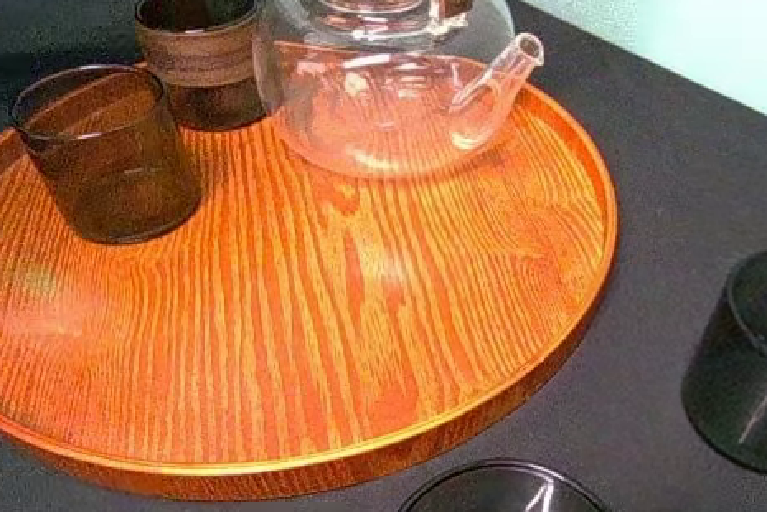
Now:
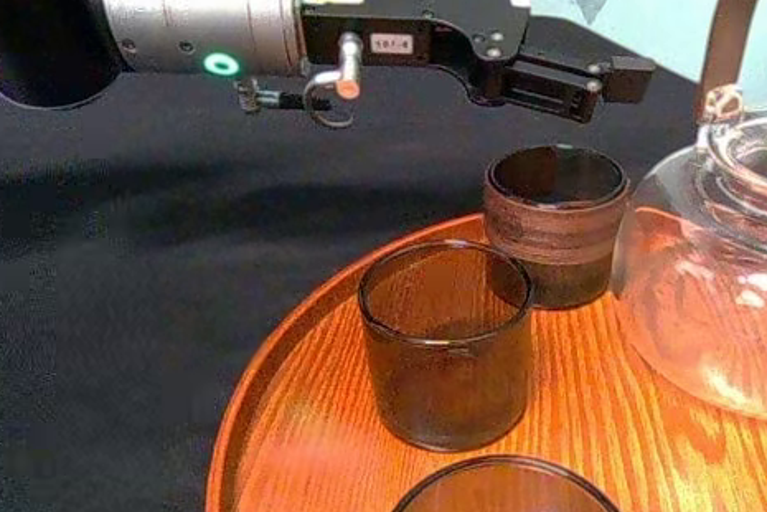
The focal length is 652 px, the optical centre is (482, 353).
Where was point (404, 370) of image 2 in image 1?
[67, 173]
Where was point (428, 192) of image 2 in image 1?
[109, 50]
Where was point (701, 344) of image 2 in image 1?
[322, 124]
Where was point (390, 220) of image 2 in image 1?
hidden
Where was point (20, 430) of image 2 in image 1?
out of view
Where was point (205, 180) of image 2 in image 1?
out of view
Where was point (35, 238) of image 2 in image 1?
out of view
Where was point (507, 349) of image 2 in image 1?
[153, 143]
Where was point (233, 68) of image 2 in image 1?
out of view
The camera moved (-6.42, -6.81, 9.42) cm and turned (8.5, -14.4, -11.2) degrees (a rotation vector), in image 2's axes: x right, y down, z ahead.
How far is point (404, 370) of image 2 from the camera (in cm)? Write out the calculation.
Match in image 1: (67, 173)
Lens distortion: small
With the camera's turn undone = (67, 173) rotated by (-8.5, 14.4, 11.2) degrees = (305, 236)
Parallax in y = 236 − 370 = -134 px
Pixels from centre = 236 − 353 = -117 px
Depth = (focal length × move down − pixels from centre × move ahead) / parallax = (652 × (-6.81) − (-117) × 9.42) / (-134) = (-4440.12 − (-1102.14)) / (-134) = -3337.98 / (-134) = 24.9 cm
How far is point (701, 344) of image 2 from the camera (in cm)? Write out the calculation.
Match in image 1: (322, 124)
Lens distortion: small
With the camera's turn undone = (322, 124) rotated by (-8.5, 14.4, 11.2) degrees = (526, 222)
Parallax in x = 526 − 701 = -175 px
Pixels from centre = 526 − 482 = 44 px
Depth = (focal length × move right − pixels from centre × move ahead) / parallax = (652 × (-6.42) − 44 × 9.42) / (-175) = (-4185.84 − 414.48) / (-175) = -4600.32 / (-175) = 26.3 cm
